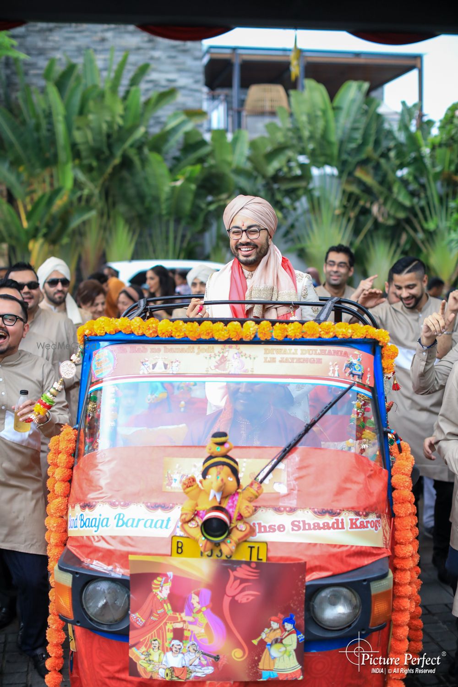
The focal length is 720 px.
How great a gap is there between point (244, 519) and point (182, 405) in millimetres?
675

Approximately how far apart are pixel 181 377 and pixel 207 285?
4.24 feet

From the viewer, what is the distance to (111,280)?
967 centimetres

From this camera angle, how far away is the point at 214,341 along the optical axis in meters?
3.47

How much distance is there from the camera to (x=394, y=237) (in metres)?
19.2

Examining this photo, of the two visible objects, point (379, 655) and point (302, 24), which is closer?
point (379, 655)

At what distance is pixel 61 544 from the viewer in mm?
3496

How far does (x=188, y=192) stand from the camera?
1675 cm

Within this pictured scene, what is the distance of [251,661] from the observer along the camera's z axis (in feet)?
9.05

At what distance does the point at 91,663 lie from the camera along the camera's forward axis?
2982mm

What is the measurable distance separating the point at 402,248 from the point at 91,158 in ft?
27.4

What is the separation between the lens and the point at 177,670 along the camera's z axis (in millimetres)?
2773

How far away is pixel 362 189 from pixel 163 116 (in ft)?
20.0

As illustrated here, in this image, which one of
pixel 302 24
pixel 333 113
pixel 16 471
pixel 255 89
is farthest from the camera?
pixel 255 89

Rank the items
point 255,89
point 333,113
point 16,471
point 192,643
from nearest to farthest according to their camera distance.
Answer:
point 192,643 < point 16,471 < point 333,113 < point 255,89

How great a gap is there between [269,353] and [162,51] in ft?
63.1

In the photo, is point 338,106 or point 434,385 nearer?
point 434,385

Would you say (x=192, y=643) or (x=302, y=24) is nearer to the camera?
(x=192, y=643)

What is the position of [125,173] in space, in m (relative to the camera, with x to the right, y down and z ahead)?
(-2.50, -4.12, 17.33)

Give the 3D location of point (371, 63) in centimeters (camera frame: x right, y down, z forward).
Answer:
(445, -873, 2233)

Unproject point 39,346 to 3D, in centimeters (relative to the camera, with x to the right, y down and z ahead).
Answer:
(-145, 2, 547)

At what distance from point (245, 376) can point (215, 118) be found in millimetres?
20679

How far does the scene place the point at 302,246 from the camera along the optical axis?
18.2 metres
